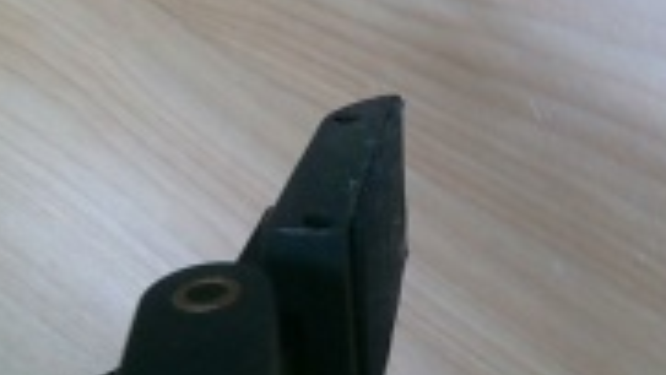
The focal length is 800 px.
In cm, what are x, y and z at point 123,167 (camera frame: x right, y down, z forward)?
(-5.8, -0.6, 24.2)

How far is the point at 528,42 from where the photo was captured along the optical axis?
21.7 cm

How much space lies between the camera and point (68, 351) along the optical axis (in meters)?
0.24

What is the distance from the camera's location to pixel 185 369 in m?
0.07

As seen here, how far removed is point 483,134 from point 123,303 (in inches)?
4.34

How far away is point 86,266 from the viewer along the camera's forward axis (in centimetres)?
24.1

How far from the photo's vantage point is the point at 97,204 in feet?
0.80

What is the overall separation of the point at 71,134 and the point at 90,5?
0.126 feet

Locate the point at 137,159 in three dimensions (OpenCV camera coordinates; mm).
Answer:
(-54, -8, 241)

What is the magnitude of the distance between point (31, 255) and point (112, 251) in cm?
2.3

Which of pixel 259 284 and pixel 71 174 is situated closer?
pixel 259 284

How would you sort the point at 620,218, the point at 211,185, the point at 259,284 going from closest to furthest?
the point at 259,284
the point at 620,218
the point at 211,185

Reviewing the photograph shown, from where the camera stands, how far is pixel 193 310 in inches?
2.88

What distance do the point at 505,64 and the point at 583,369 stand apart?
0.09 metres

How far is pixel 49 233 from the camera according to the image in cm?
24.5

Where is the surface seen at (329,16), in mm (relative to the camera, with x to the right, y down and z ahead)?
(0, -49, 232)

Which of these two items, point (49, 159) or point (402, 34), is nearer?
point (402, 34)

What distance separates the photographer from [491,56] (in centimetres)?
21.9

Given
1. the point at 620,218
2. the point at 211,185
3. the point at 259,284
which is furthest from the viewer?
the point at 211,185

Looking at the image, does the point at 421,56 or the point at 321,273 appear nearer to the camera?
the point at 321,273

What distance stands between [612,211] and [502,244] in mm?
31

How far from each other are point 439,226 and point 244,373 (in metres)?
0.16

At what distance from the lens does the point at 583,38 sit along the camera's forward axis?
21.4 cm
